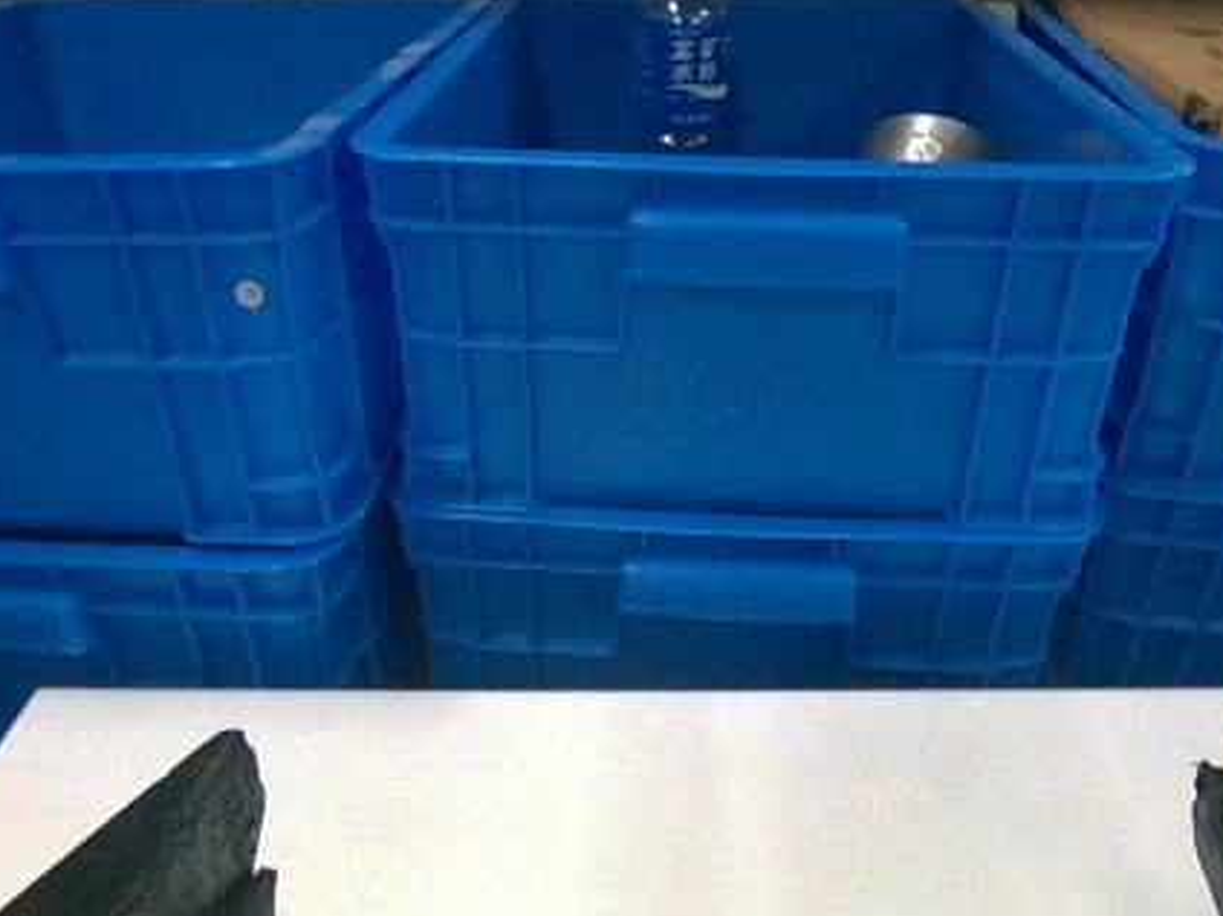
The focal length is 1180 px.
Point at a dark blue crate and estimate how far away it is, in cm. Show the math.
Pixel: (787, 325)
Edges: (382, 236), (1145, 263)
Size in the image = sqrt((1145 - 382)^2 + (263 - 236)^2) = 763 px
True size: about 29.2 cm
Depth = focal length * true size / size in the image = 1180 * 29.2 / 763 = 45.2 cm
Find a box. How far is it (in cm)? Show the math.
Pixel: (545, 599)
Edges: (423, 592), (1049, 616)
Size in the image = sqrt((1049 - 423)^2 + (616 - 592)^2) = 626 px
True size: about 28.4 cm
Depth = focal length * true size / size in the image = 1180 * 28.4 / 626 = 53.5 cm
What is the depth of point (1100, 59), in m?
0.607
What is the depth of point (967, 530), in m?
0.500
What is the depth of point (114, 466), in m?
0.462
